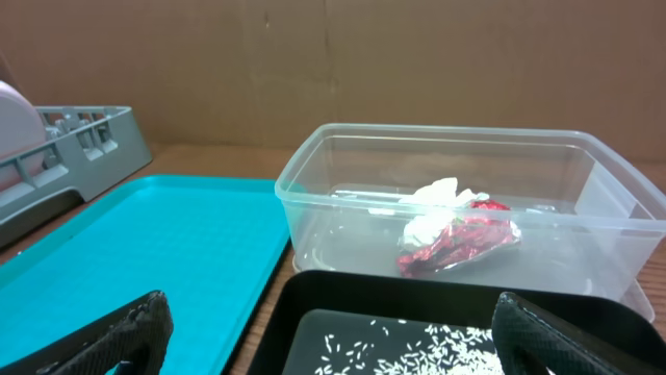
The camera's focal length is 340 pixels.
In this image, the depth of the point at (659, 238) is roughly 9.3 inches.
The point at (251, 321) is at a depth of 12.1 inches.
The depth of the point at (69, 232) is 17.1 inches.
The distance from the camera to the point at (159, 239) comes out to 16.6 inches.
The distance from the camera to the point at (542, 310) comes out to 3.1 inches.
